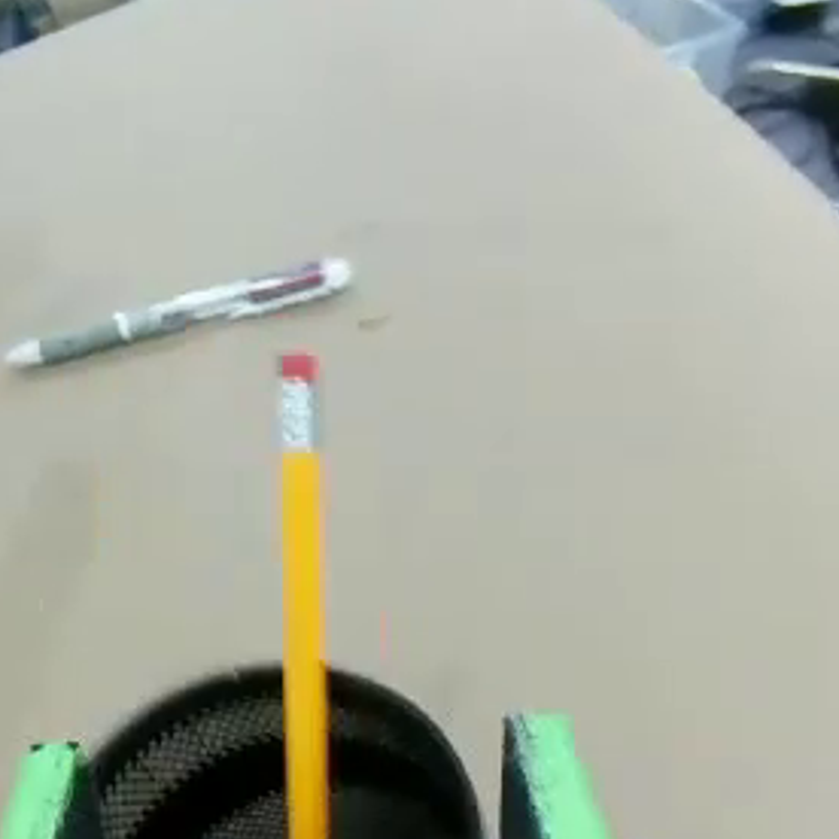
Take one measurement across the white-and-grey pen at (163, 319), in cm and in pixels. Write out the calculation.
Actual size ≈ 14.4 cm
Edge pixels: (3, 360), (351, 273)
Size in the image = √((351 − 3)² + (360 − 273)²) = 359 px
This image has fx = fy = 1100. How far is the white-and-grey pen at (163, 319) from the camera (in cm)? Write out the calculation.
Distance = focal length × actual size / size in the image = 1100 × 14.4 / 359 = 44.1 cm
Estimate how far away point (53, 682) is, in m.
0.34
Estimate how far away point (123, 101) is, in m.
0.55
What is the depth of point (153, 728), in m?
0.21
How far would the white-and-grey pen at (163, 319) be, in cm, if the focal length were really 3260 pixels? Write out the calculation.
Distance = focal length × actual size / size in the image = 3260 × 14.4 / 359 = 130.8 cm
